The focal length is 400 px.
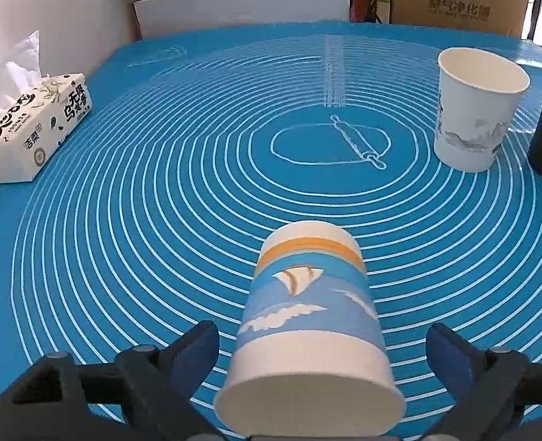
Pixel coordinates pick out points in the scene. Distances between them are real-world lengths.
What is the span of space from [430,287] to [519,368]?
133 millimetres

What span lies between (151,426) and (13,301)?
0.23 m

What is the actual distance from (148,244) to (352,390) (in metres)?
0.19

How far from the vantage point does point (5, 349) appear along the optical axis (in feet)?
0.68

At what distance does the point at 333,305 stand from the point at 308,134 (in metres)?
0.23

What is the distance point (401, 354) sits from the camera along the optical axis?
7.14 inches

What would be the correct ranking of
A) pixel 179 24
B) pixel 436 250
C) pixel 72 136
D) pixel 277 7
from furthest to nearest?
pixel 179 24
pixel 277 7
pixel 72 136
pixel 436 250

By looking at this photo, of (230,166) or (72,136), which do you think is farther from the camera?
(72,136)

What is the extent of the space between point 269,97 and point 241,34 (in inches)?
8.77

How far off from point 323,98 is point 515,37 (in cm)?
41.7

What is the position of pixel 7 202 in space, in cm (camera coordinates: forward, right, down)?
(31.9, -25.1, -1.9)

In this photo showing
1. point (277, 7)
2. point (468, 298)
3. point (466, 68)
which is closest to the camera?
point (468, 298)

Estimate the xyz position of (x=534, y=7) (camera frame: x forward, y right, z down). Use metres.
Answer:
(0.540, 0.465, -0.403)

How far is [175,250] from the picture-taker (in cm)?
25.1

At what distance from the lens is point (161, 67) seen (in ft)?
1.60

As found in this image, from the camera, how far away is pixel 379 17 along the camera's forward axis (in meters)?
0.64

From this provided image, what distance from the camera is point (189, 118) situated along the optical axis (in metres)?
0.37

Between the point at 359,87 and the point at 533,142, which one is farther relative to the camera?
the point at 359,87

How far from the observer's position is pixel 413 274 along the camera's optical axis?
0.22 metres

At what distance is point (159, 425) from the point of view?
0.07 meters

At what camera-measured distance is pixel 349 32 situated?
519mm

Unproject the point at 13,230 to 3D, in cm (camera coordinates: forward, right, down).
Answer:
(28.8, -22.0, 0.6)

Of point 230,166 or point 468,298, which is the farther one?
point 230,166
